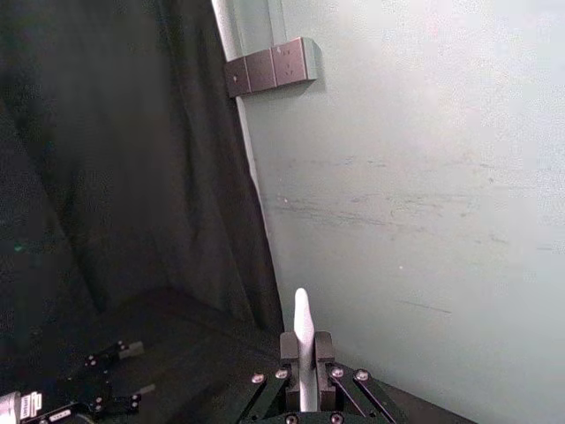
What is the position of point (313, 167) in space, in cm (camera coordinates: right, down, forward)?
(7.9, -11.2, 86.4)

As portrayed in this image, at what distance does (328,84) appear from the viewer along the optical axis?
76.5cm

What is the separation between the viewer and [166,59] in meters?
0.857

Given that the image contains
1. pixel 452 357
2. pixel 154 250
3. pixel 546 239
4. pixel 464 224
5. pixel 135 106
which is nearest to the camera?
pixel 546 239

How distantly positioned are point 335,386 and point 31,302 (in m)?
0.888

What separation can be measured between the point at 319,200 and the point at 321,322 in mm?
382

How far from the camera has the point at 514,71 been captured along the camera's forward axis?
54.6 cm

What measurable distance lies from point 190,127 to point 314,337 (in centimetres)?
85.4

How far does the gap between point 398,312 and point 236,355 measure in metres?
0.413

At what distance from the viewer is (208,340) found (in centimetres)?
70.5

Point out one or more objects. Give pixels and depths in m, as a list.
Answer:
- wall socket strip [269, 66]: 0.804 m
- handle [305, 354]: 0.148 m

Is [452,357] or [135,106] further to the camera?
[135,106]

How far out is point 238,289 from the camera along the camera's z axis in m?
1.072

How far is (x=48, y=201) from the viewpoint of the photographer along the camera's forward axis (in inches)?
30.43

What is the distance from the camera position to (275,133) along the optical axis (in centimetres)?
91.0

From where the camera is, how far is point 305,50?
2.424ft

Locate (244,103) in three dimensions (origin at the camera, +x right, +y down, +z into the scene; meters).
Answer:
(-0.103, -0.296, 0.946)

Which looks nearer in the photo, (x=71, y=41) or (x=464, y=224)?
(x=464, y=224)
